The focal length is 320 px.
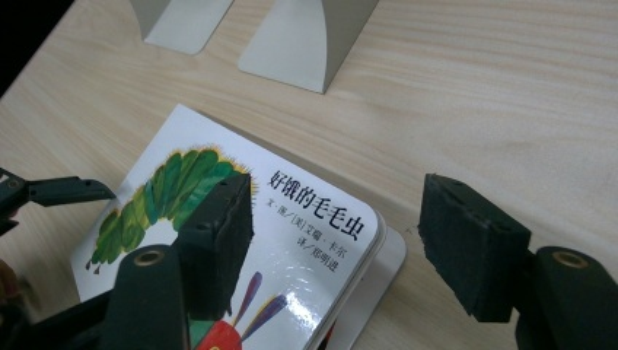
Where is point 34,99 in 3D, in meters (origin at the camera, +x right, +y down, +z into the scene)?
(-0.308, -0.086, 0.353)

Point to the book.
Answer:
(292, 219)

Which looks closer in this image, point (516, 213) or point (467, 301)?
point (467, 301)

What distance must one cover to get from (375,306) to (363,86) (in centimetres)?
12.0

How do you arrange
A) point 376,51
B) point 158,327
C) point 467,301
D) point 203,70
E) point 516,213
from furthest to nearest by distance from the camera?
1. point 203,70
2. point 376,51
3. point 516,213
4. point 467,301
5. point 158,327

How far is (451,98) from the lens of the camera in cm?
16.3

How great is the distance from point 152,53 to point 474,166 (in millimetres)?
285

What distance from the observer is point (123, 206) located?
21.9 centimetres

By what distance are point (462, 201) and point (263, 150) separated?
0.123 m

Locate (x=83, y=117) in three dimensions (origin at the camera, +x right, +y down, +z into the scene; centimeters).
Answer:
(-21.4, -5.6, 30.0)

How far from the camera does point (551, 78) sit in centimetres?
14.8

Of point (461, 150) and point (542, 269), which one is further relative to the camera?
point (461, 150)

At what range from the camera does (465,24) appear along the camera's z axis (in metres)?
0.174

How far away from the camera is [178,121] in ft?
0.738

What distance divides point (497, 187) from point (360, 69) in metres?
0.101

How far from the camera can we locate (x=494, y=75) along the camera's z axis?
0.520 ft

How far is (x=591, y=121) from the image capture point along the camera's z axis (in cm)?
13.6

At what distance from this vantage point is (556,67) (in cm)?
14.8
